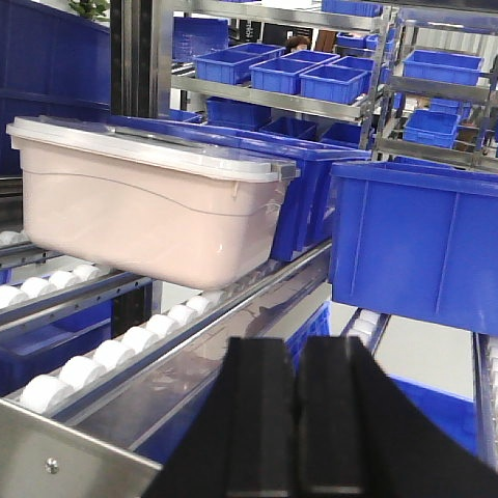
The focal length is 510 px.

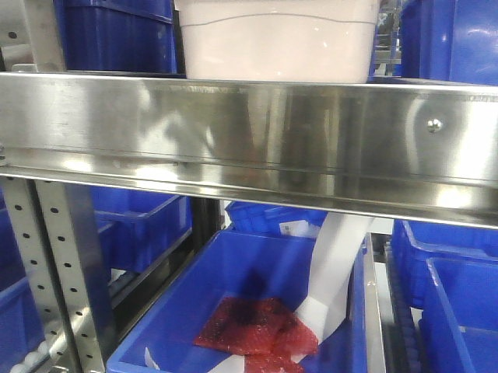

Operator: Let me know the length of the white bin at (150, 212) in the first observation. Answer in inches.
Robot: 11.9 inches end to end.
